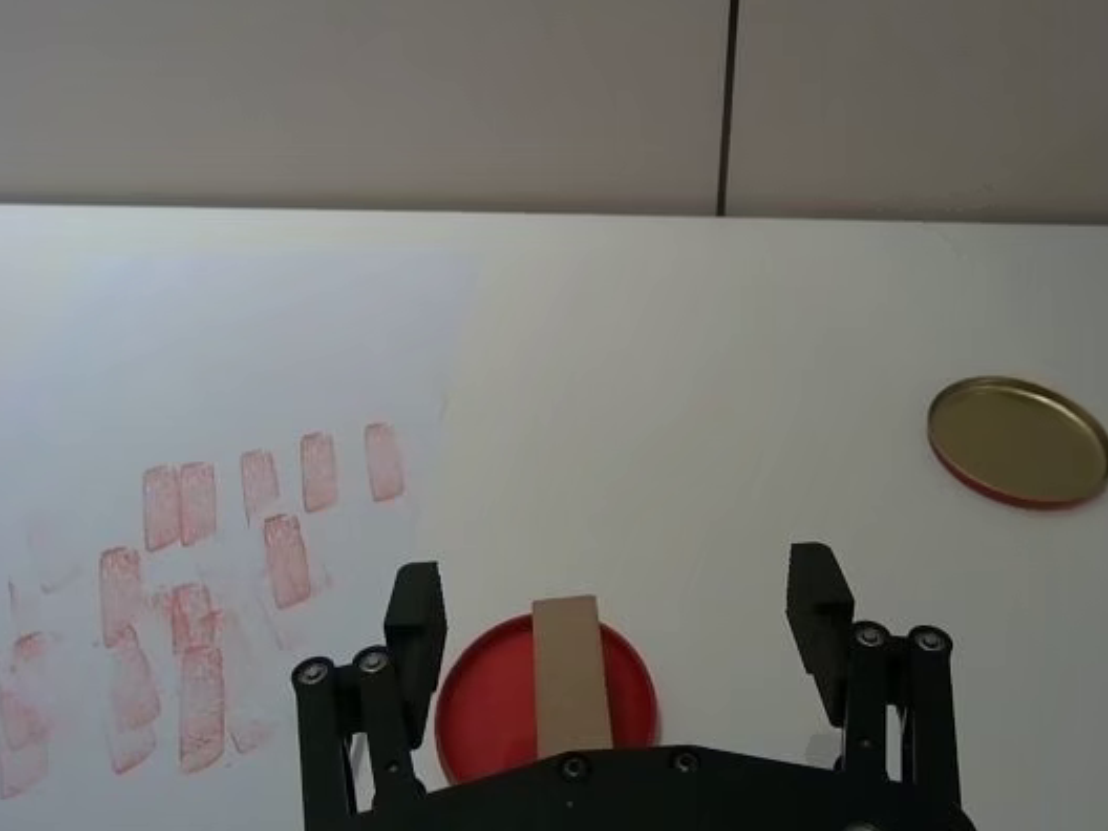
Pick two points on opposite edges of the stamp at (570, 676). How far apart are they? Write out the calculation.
True size ≈ 1.8 cm
Endpoints: (536, 678), (605, 675)
Size in the image = sqrt((605 - 536)^2 + (678 - 675)^2) = 69 px
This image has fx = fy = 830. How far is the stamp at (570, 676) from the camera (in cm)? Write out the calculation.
Depth = focal length * true size / size in the image = 830 * 1.8 / 69 = 21.7 cm
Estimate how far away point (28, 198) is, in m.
0.482
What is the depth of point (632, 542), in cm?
29.8
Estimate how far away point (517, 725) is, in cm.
24.2
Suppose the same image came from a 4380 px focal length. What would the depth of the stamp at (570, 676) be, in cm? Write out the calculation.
Depth = focal length * true size / size in the image = 4380 * 1.8 / 69 = 114.3 cm
